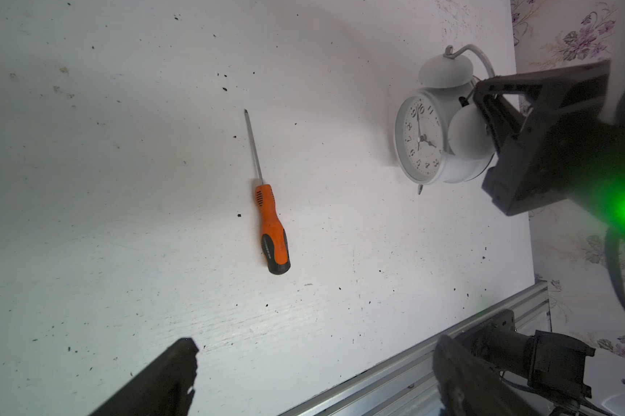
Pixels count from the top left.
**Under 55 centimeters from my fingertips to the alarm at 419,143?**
Yes.

